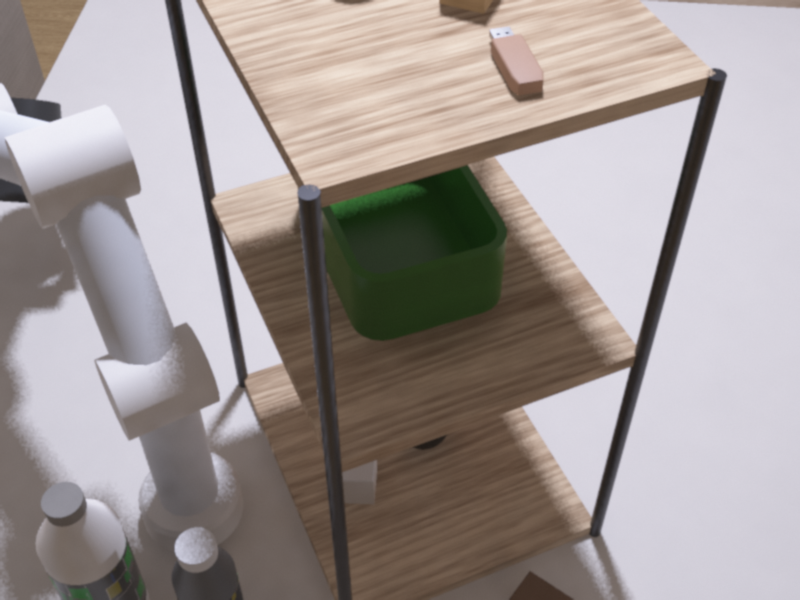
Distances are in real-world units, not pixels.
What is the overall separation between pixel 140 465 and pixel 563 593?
0.406 meters

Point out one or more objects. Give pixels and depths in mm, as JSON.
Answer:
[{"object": "bin", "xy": [412, 239], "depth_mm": 830}, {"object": "bottle", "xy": [204, 568], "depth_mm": 778}]

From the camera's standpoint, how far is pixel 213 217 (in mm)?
880

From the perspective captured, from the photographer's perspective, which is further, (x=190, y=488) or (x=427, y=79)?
(x=190, y=488)

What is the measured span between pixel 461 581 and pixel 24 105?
0.642 meters

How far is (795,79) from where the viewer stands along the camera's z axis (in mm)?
1388

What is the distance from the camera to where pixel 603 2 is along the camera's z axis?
62.4 centimetres

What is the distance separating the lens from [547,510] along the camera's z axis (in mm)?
947

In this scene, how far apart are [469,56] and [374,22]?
6.3 centimetres

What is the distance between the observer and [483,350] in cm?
75.9

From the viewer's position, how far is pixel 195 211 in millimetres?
1224

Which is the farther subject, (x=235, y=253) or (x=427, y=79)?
(x=235, y=253)

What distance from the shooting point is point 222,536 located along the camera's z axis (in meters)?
0.931

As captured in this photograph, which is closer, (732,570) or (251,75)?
(251,75)

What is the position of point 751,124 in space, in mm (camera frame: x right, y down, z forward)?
(440, -220, 1326)

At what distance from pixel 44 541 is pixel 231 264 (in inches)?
17.47

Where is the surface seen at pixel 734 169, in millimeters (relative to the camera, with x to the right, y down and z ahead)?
(401, -156, 1270)

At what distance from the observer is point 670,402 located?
1041 millimetres
